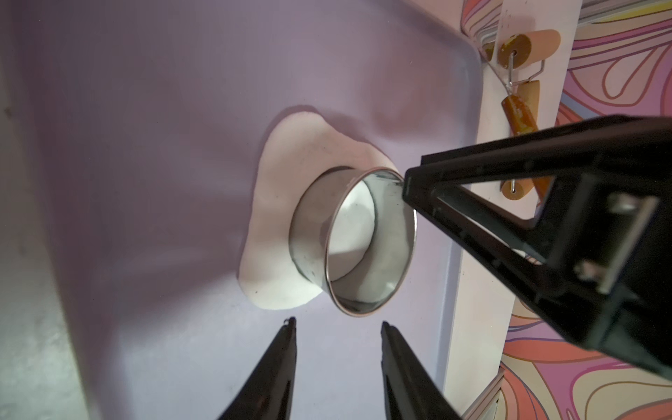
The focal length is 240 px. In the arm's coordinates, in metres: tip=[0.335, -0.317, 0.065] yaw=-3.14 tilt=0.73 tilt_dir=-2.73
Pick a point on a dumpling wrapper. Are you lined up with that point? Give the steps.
Dumpling wrapper: at (354, 217)
Where the gripper would land, going straight down: (283, 290)
Gap right in the picture ≈ 0.050 m
Gap up in the picture ≈ 0.032 m
Picture right, in the arm's axes = (cos(yaw), sin(yaw)) = (cos(-3.14), sin(-3.14)) = (-1.000, -0.002)
Picture up, in the arm's axes = (-sin(yaw), cos(yaw)) = (0.002, -1.000)
Move = gap right × picture right + gap up × picture up = 0.050 × (-1.000, -0.002) + 0.032 × (0.002, -1.000) = (-0.050, -0.032) m
New position = tip + move = (0.335, -0.317) + (-0.050, -0.032) = (0.285, -0.349) m
Distance to move = √((-0.050)² + (-0.032)²) = 0.059 m
Lined up (within 0.02 m)? 0.059 ≥ 0.02, so no
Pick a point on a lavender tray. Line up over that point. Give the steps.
Lavender tray: at (145, 146)
Where the gripper would land, going straight down: (283, 290)
Gap right in the picture ≈ -0.052 m
Gap up in the picture ≈ 0.072 m
Picture right, in the arm's axes = (cos(yaw), sin(yaw)) = (cos(-3.14), sin(-3.14)) = (-1.000, -0.002)
Picture up, in the arm's axes = (-sin(yaw), cos(yaw)) = (0.002, -1.000)
Move = gap right × picture right + gap up × picture up = -0.052 × (-1.000, -0.002) + 0.072 × (0.002, -1.000) = (0.052, -0.072) m
New position = tip + move = (0.335, -0.317) + (0.052, -0.072) = (0.387, -0.389) m
Distance to move = √(0.052² + (-0.072)²) = 0.089 m
Lined up to begin with (within 0.02 m)? 0.089 ≥ 0.02, so no
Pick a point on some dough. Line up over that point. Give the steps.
Dough: at (277, 217)
Where the gripper would land, going straight down: (283, 290)
Gap right in the picture ≈ -0.002 m
Gap up in the picture ≈ 0.039 m
Picture right, in the arm's axes = (cos(yaw), sin(yaw)) = (cos(-3.14), sin(-3.14)) = (-1.000, -0.002)
Picture up, in the arm's axes = (-sin(yaw), cos(yaw)) = (0.002, -1.000)
Move = gap right × picture right + gap up × picture up = -0.002 × (-1.000, -0.002) + 0.039 × (0.002, -1.000) = (0.002, -0.039) m
New position = tip + move = (0.335, -0.317) + (0.002, -0.039) = (0.337, -0.356) m
Distance to move = √(0.002² + (-0.039)²) = 0.039 m
Lined up to begin with (within 0.02 m)? 0.039 ≥ 0.02, so no
